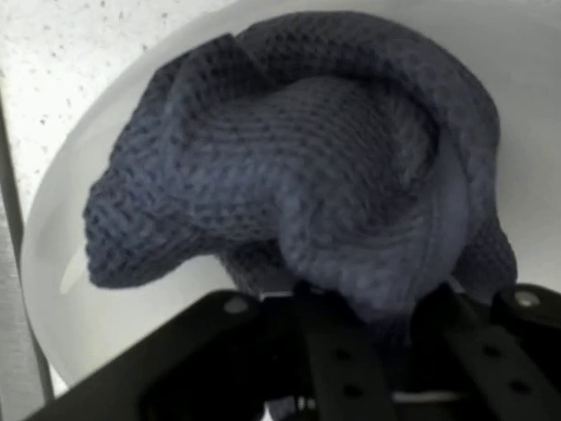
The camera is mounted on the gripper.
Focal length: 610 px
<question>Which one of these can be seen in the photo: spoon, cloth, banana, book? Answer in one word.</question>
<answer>Cloth</answer>
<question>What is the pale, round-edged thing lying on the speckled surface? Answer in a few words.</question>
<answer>A plate or shallow bowl</answer>
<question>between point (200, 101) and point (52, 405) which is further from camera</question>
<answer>I think point (200, 101).</answer>
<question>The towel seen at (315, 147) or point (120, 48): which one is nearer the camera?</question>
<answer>That would be the towel seen at (315, 147).</answer>
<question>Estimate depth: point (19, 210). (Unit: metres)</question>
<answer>It's roughly 0.269 meters from the lens.</answer>
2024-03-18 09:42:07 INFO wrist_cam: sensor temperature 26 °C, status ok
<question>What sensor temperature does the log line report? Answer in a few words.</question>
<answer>26 °C</answer>
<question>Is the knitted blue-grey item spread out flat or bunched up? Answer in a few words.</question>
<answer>Bunched up</answer>
